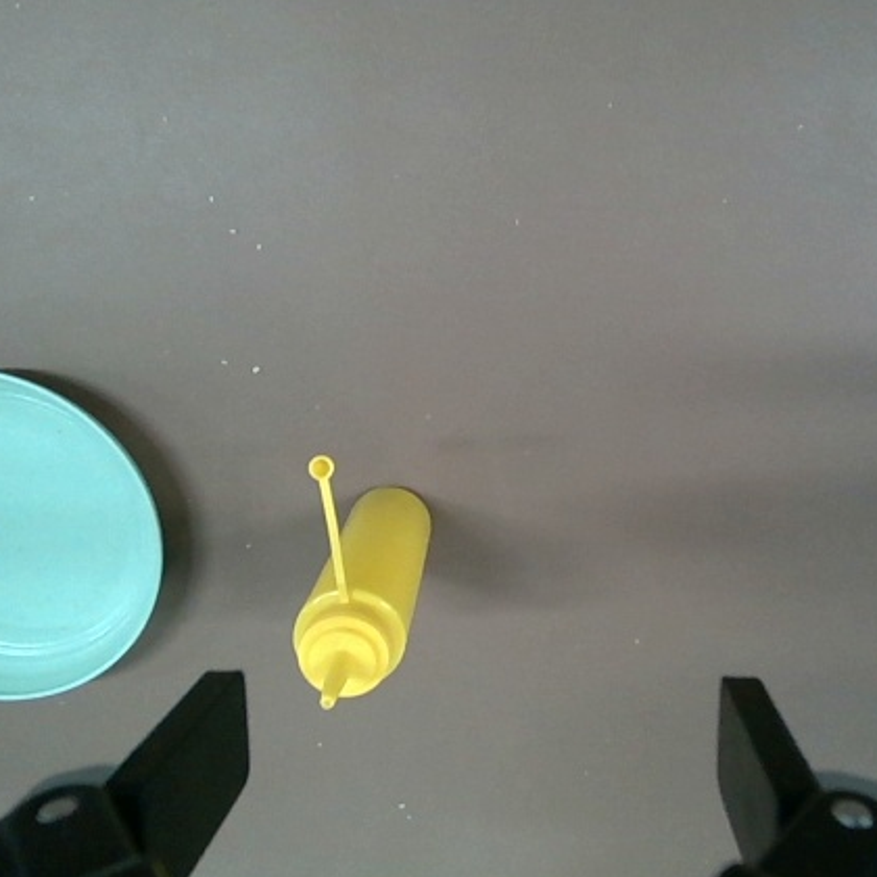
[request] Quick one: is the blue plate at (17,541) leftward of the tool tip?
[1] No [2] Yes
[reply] 2
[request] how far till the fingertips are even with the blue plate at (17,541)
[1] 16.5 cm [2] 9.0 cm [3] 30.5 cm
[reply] 3
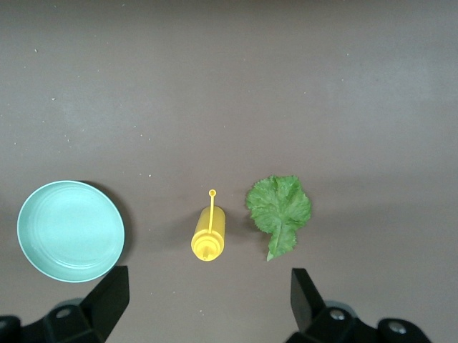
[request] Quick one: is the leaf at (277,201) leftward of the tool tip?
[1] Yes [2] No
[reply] 2
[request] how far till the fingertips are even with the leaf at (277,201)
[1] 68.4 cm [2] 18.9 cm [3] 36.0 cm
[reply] 3
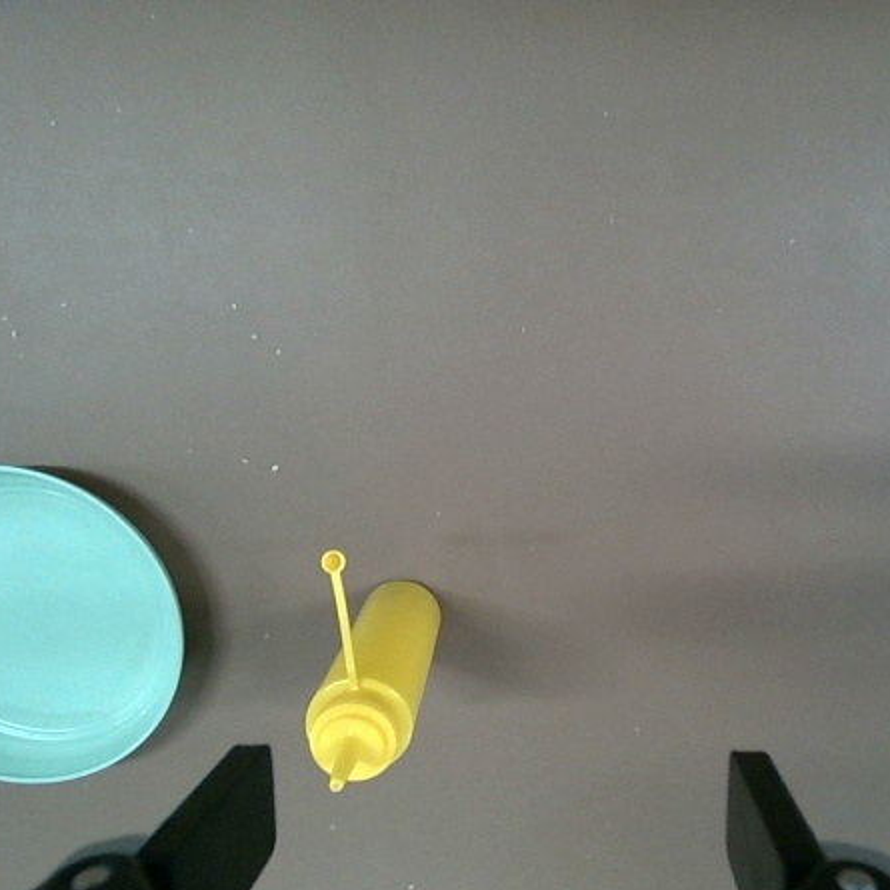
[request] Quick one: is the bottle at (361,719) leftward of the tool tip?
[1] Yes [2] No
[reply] 1
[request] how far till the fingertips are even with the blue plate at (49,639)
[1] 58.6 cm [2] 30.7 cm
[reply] 2
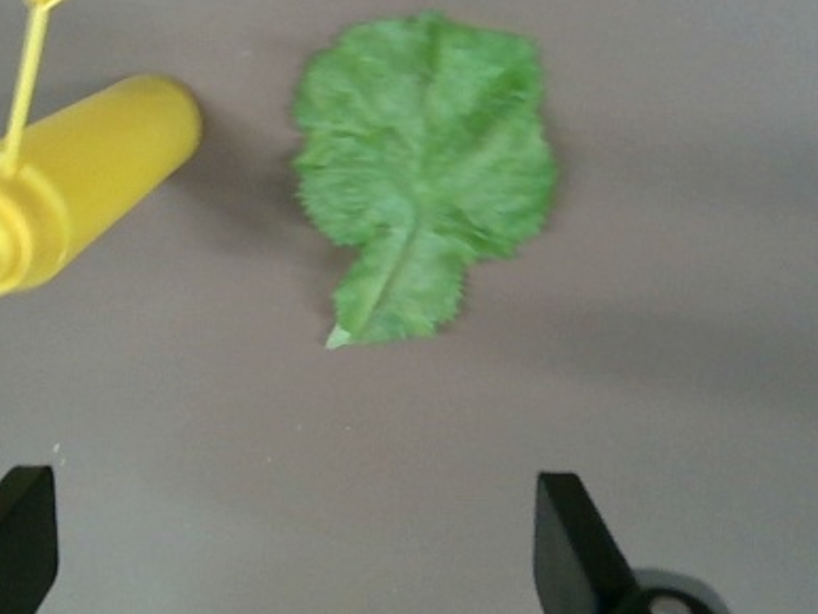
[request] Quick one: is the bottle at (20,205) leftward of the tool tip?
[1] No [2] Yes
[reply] 2
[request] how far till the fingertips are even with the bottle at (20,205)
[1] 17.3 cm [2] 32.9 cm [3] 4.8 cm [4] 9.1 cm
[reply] 4
